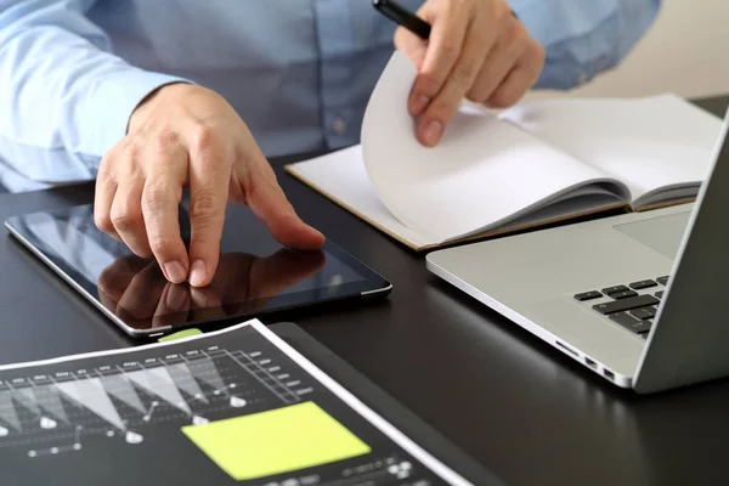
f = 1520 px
(1) Give an estimate of the overall length of the yellow sticky note. Tell me briefly.
Solution: Estimated 0.086 m.
(2) closer to camera: the shirt cuff located at (117, 106) or the yellow sticky note? Tell me briefly.
Solution: Going with the yellow sticky note.
(3) How far apart are the shirt cuff located at (117, 106) and the notebook page located at (459, 164) in real space, point to point? Tell me briefly.
Solution: 0.256 m or so.
(4) Find the depth of the notebook page located at (459, 164). Tell me briefly.
Solution: The camera is 1.130 m from the notebook page located at (459, 164).
(5) Which of the open notebook or the laptop keyboard is the shorter distance from the camera? Tell me briefly.
Solution: The laptop keyboard is nearer the lens.
